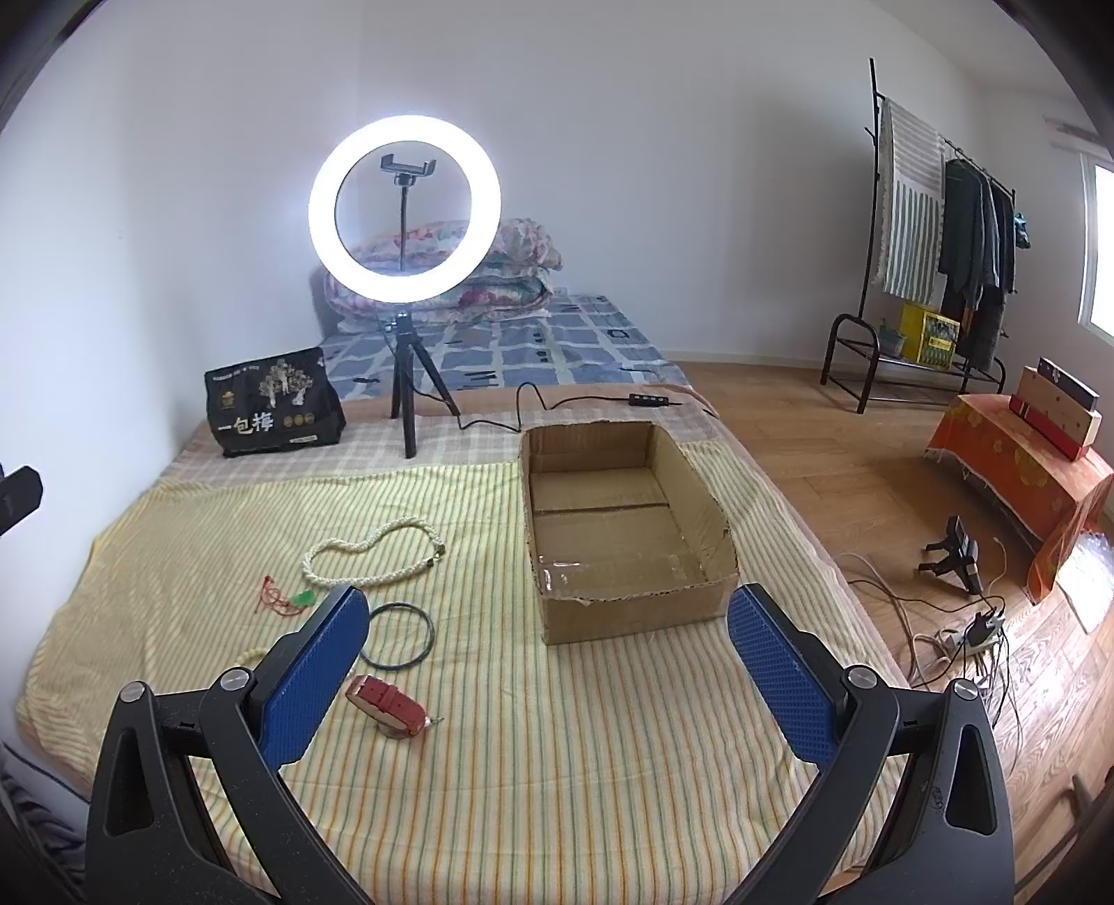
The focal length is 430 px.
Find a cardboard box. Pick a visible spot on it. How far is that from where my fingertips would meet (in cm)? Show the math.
Where the fingertips would meet: pixel (552, 581), depth: about 12.9 cm
Cardboard box: pixel (632, 548), depth: about 41.4 cm
Ahead = object depth - fingertip depth = 41.4 - 12.9 = 28.5 cm
Right of the fingertips: about 8.2 cm
Down from the fingertips: about 4.8 cm
Total distance = sqrt(ahead^2 + right^2 + down^2) = sqrt(28.5^2 + 8.2^2 + 4.8^2) = 30.0 cm
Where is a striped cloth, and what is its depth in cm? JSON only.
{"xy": [613, 771], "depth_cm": 23.2}
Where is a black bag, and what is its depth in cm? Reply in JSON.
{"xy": [280, 404], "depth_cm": 56.6}
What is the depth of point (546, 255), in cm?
117.8
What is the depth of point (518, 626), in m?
0.34
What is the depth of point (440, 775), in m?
0.23
